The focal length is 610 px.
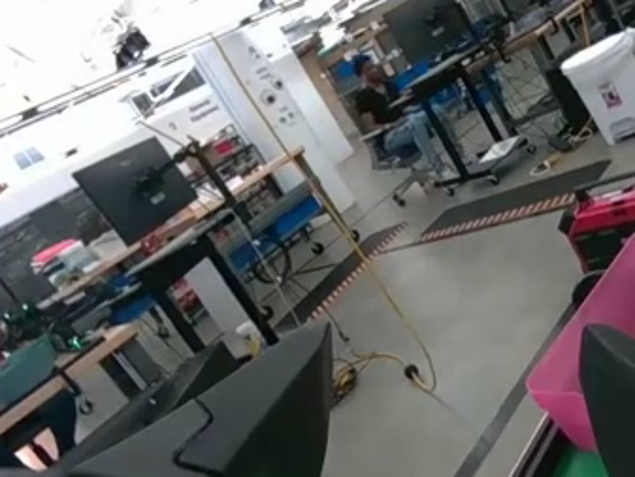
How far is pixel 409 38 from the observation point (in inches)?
172.25

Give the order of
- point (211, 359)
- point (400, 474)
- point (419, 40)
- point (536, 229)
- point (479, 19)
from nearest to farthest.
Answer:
1. point (400, 474)
2. point (211, 359)
3. point (536, 229)
4. point (419, 40)
5. point (479, 19)

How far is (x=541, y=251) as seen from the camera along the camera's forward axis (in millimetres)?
2981

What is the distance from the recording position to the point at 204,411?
7.3cm

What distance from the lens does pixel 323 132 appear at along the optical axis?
222.73 inches

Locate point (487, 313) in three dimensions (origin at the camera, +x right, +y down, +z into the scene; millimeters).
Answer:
(792, 352, 2766)

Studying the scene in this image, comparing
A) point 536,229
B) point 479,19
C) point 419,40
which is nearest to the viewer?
point 536,229

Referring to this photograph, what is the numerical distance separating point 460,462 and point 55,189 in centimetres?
408.5

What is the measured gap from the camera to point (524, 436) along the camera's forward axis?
6.146 feet

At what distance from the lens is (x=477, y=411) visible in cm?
214.9

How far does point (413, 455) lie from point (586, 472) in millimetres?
1828

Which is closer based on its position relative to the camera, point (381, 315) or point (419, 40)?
point (381, 315)

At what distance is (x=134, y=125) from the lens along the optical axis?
550.6 centimetres

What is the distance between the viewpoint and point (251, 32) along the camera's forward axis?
18.151ft

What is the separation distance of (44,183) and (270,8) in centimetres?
233.0

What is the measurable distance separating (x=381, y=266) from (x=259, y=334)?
1.054 metres

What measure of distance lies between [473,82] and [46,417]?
12.078 feet

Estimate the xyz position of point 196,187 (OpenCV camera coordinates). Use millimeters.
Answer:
(-669, -288, 3608)

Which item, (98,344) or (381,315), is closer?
(98,344)

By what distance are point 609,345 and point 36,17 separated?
18.449ft

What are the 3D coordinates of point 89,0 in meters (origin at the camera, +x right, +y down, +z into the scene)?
(-1.812, -1.916, 5.214)

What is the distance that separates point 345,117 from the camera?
5.710m

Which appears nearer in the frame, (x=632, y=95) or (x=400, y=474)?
(x=400, y=474)
